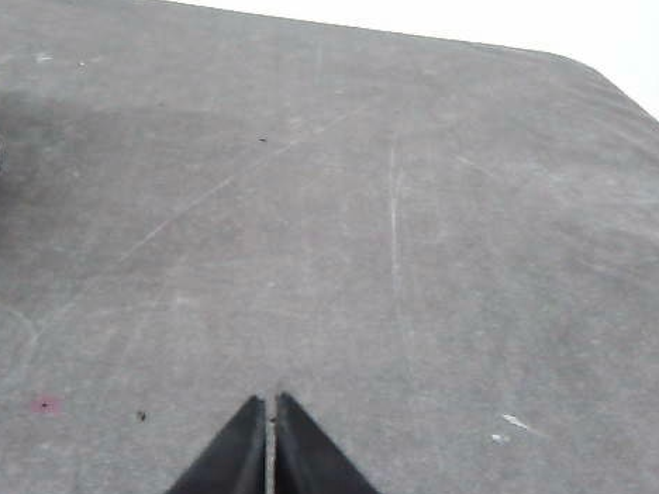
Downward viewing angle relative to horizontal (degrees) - 34°
